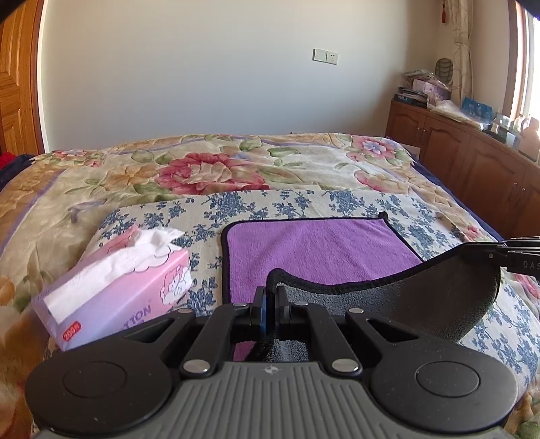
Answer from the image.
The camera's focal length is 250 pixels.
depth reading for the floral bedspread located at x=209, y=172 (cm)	60.3
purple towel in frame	1
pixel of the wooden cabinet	x=473, y=159
